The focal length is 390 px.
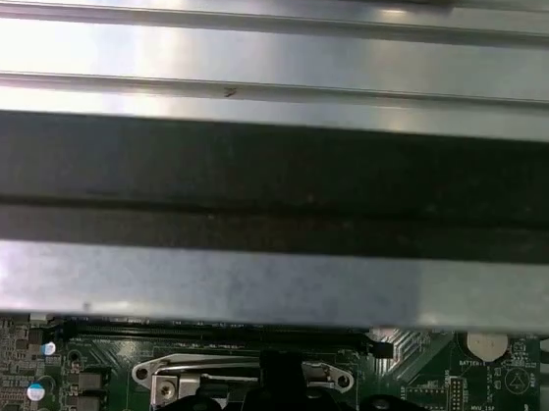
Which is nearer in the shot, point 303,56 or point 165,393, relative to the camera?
point 165,393

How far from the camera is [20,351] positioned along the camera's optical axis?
171 mm

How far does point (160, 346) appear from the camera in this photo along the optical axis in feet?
0.576

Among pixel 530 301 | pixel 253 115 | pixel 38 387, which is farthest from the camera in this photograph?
pixel 253 115

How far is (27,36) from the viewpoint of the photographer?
0.211m

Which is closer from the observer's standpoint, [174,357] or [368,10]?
[174,357]

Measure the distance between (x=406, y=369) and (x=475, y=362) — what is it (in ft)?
0.113

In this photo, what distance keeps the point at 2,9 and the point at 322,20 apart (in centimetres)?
17.8

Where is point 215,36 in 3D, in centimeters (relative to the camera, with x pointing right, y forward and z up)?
(-3.3, 22.0, 9.5)

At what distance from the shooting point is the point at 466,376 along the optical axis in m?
0.186

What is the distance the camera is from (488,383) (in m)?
0.187

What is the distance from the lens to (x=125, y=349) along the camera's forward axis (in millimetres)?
174

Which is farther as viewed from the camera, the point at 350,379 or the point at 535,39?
the point at 535,39

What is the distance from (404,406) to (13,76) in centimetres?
24.3

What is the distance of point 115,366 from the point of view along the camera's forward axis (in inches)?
6.82

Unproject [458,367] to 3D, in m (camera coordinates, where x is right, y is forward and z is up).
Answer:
(0.088, 0.186, -0.078)

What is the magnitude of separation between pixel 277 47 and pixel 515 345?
0.644 ft

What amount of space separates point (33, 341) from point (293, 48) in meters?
0.201

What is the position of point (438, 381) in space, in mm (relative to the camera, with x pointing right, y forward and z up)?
(78, 185, -84)

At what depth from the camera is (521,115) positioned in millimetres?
230

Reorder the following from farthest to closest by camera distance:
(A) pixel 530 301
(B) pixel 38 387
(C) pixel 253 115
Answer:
(C) pixel 253 115
(B) pixel 38 387
(A) pixel 530 301

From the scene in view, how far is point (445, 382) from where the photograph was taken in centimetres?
18.5

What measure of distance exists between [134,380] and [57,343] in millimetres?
38
